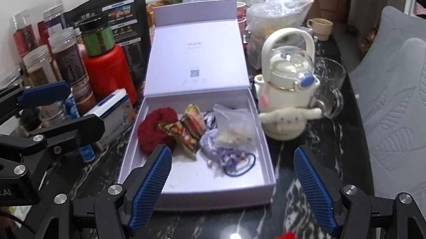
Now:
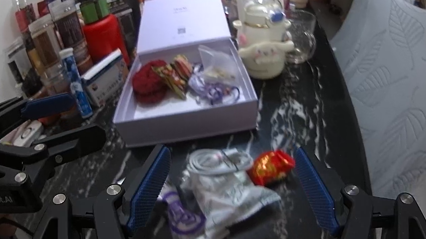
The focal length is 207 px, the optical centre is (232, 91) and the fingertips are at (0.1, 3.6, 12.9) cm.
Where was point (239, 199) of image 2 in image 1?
out of view
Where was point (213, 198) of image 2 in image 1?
out of view
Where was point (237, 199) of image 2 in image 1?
out of view
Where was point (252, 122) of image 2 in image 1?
[267, 198]
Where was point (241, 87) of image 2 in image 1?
[258, 152]
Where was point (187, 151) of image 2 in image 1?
[196, 224]
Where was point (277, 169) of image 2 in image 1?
out of view
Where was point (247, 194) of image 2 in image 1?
out of view
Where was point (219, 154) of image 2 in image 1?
out of view
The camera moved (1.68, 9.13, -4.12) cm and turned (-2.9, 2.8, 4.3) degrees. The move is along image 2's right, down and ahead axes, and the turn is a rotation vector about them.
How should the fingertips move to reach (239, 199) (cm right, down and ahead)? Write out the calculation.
Same point in image 1: out of view, so can't triangulate
Estimated depth ≈ 19.2 cm
Right of the camera ≈ 0.7 cm
Down from the camera ≈ 11.1 cm
From the fingertips = (right, down, depth) - fingertips = (0.7, 11.1, 19.2) - (0.1, 3.6, 12.9) = (0.6, 7.5, 6.3) cm
If I closed now, would that point be between the fingertips? no
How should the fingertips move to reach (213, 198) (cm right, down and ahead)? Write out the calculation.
Same point in image 1: out of view, so can't triangulate
Estimated depth ≈ 19.4 cm
Right of the camera ≈ -2.0 cm
Down from the camera ≈ 11.1 cm
From the fingertips = (right, down, depth) - fingertips = (-2.0, 11.1, 19.4) - (0.1, 3.6, 12.9) = (-2.1, 7.5, 6.5) cm
If I closed now, would that point be between the fingertips? no
